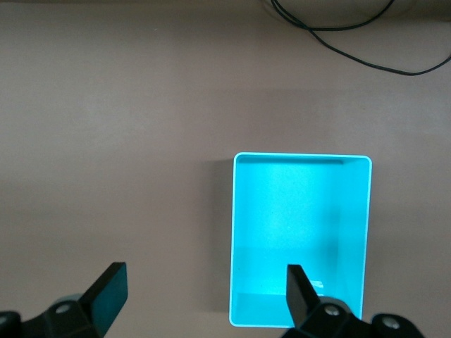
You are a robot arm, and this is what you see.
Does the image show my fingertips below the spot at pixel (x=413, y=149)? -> Yes.
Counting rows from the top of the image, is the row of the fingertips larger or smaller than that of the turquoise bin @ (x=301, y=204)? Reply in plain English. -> The row number is larger for the fingertips.
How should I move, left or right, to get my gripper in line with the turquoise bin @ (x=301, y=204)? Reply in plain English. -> Easy: right.
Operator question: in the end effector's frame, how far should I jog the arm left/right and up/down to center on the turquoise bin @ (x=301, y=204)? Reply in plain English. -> Move the gripper 17.2 centimeters to the right and 6.2 centimeters down.
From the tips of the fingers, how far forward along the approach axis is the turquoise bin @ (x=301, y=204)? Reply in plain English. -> 41.0 centimeters.
